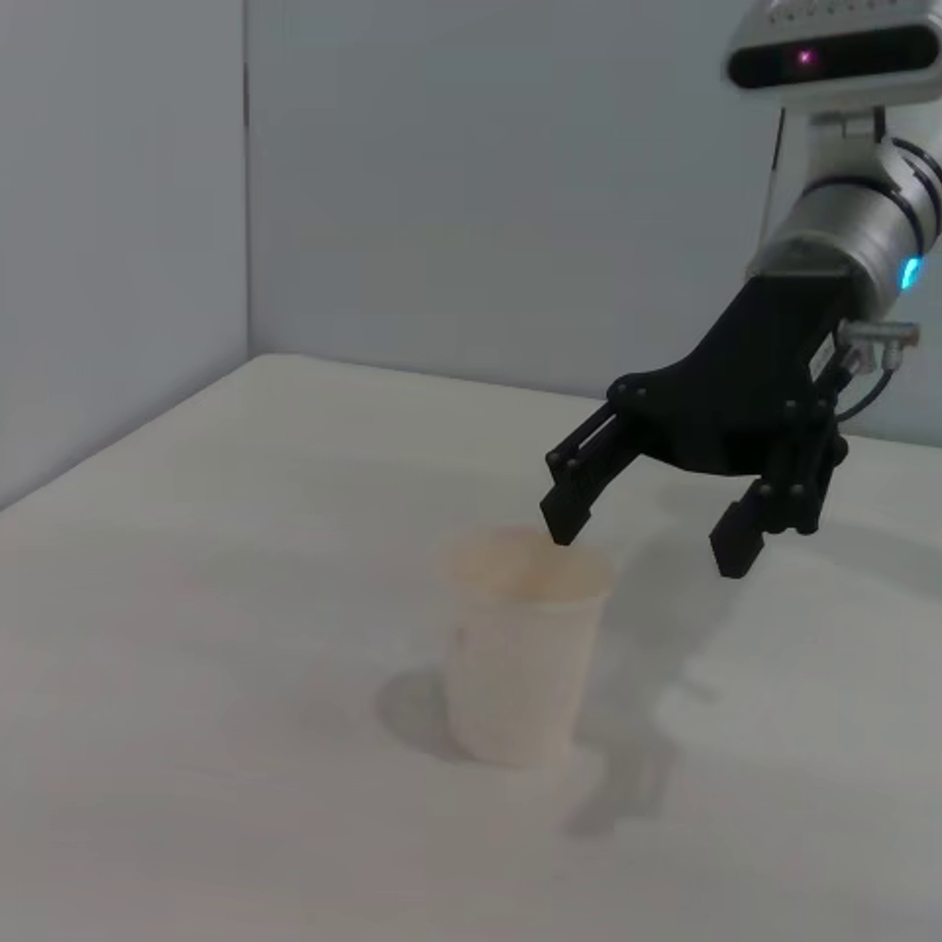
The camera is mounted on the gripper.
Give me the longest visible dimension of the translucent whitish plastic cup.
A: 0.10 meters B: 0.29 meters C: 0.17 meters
A
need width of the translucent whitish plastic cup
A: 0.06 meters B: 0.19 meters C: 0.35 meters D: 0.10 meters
A
